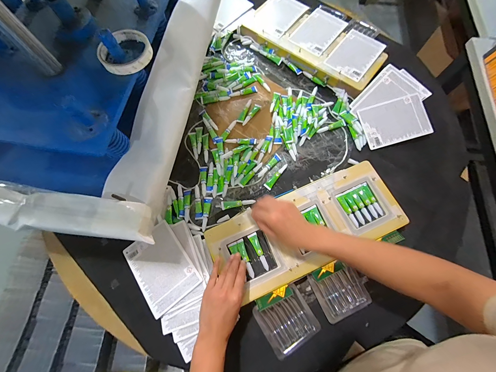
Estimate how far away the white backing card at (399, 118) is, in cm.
58.7
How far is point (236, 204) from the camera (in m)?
0.533
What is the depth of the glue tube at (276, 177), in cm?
56.2
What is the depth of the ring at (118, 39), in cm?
38.4
